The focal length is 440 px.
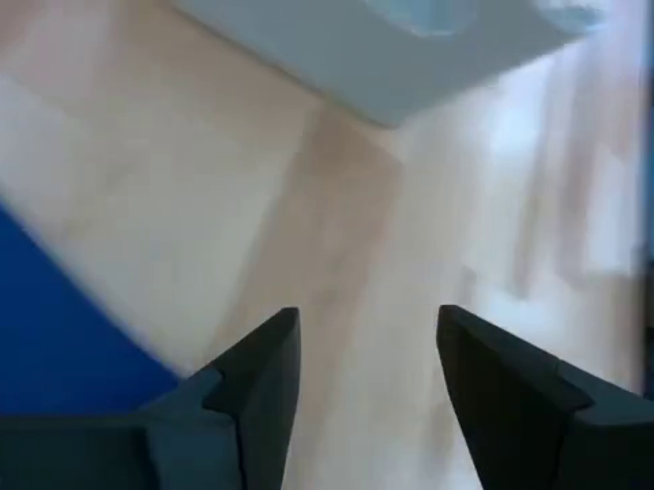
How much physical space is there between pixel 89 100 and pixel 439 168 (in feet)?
0.460

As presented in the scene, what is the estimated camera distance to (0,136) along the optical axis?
0.377 feet

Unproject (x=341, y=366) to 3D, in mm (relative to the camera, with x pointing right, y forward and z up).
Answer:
(5, 152, -42)

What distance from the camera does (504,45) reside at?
131 millimetres

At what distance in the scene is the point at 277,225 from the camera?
0.496 feet

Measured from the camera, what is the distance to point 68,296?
11.5cm

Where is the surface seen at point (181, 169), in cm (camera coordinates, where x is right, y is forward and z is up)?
(-4.5, 13.8, 2.4)

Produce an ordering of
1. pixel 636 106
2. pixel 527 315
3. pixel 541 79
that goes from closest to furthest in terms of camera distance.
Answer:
pixel 527 315 < pixel 541 79 < pixel 636 106

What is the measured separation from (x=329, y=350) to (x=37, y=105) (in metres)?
0.114

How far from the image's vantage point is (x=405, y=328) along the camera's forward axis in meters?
0.170

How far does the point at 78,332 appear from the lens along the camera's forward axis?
4.50 inches

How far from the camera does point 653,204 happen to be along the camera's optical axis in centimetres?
30.3

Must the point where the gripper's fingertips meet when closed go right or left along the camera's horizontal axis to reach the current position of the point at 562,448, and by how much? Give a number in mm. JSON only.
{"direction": "right", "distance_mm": 21}

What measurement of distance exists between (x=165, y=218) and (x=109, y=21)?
0.065 meters

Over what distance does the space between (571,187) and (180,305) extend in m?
0.229

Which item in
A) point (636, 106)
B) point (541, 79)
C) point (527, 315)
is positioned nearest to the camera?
point (527, 315)

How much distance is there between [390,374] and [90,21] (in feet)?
0.501

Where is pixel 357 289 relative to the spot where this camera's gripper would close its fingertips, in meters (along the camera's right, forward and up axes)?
(0.001, 0.053, 0.004)

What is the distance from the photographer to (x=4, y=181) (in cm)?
11.3

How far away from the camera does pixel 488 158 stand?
0.220 metres

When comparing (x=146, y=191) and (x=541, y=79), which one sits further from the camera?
(x=541, y=79)

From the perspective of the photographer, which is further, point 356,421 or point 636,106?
point 636,106

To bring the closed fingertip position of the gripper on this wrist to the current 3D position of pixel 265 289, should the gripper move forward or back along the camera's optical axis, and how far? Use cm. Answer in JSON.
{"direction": "forward", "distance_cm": 3.4}

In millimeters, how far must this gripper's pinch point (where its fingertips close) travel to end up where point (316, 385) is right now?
47

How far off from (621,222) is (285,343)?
10.94 inches

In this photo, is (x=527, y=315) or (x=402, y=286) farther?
(x=527, y=315)

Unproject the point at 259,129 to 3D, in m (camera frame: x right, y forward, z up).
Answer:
(-0.024, 0.156, 0.041)
